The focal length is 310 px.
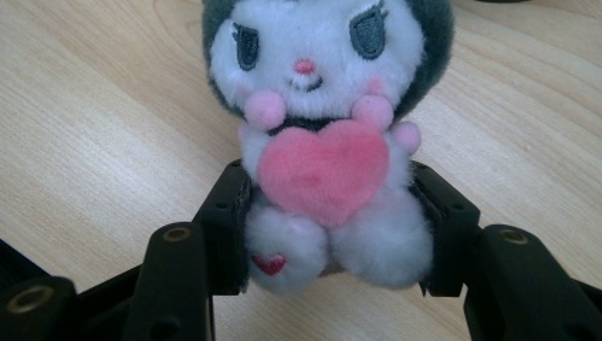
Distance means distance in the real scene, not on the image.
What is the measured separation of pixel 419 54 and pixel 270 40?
0.104ft

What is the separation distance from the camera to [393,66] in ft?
0.208

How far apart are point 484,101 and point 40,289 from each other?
183 millimetres

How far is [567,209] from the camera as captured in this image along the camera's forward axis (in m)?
0.157

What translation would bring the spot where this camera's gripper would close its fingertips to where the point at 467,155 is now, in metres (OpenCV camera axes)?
(0.076, -0.014, 0.043)

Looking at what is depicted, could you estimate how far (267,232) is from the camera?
67mm

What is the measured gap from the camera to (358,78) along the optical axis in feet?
0.210

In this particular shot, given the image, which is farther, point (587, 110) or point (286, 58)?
point (587, 110)

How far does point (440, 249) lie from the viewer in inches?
2.89

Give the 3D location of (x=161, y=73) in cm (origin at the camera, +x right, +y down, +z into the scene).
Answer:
(-6.9, -4.8, 15.3)

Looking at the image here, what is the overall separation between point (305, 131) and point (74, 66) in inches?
5.88

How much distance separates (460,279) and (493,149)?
0.107 m

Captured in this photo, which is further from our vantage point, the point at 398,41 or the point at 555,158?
the point at 555,158

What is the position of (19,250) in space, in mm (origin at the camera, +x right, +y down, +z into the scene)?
(-135, 39, 148)

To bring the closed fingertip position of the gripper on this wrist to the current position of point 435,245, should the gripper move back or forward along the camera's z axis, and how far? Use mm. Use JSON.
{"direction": "back", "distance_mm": 38}

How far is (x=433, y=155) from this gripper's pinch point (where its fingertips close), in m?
0.074

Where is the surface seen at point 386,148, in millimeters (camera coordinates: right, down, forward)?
(18, -5, 65)

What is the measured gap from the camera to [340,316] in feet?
0.497

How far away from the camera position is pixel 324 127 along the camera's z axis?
0.067 m

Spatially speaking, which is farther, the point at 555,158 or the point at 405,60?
the point at 555,158

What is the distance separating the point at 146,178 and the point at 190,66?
0.060 m

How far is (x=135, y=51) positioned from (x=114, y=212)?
80 mm

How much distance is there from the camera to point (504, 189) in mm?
156

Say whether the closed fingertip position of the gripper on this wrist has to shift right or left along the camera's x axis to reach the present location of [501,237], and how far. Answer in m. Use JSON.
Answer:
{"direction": "right", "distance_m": 0.036}

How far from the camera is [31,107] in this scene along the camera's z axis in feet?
0.495
